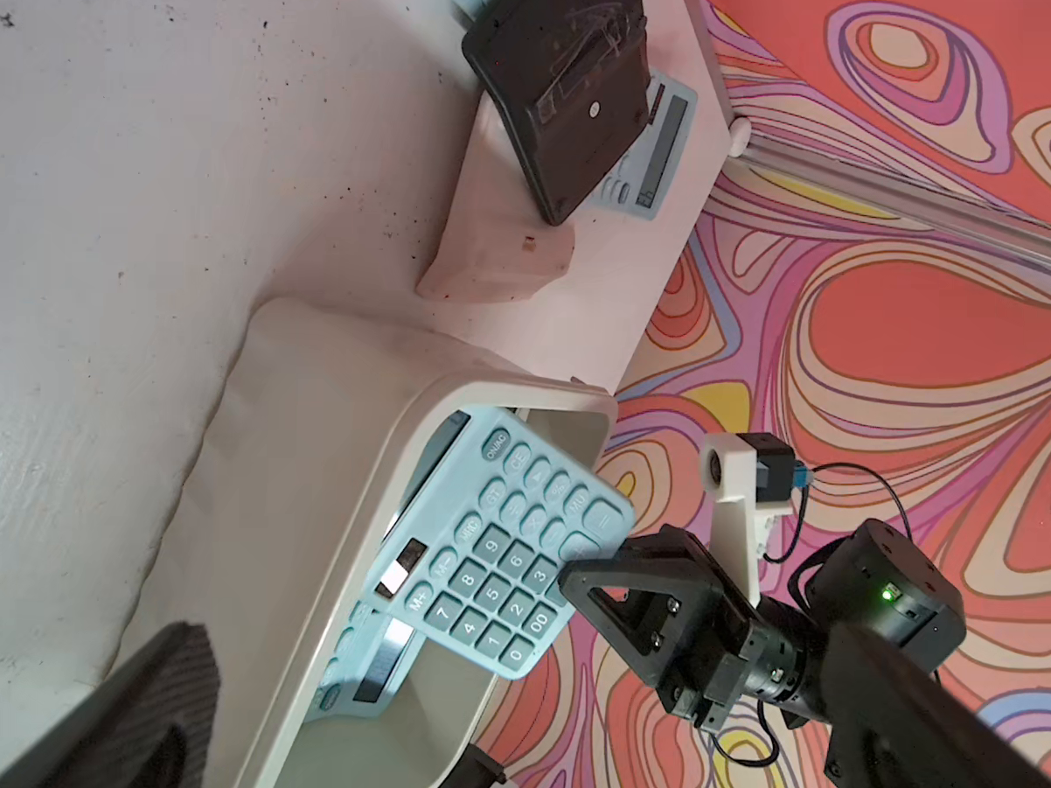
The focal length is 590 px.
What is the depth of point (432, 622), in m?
0.322
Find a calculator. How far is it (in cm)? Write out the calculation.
Position in the image: (509, 511)
Edge pixels: (439, 643), (559, 450)
Size in the image = √((559 − 439)² + (643 − 450)²) = 227 px
True size ≈ 12.2 cm
Depth = focal length × true size / size in the image = 590 × 12.2 / 227 = 31.7 cm
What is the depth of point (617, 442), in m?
0.870
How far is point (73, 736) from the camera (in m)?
0.064
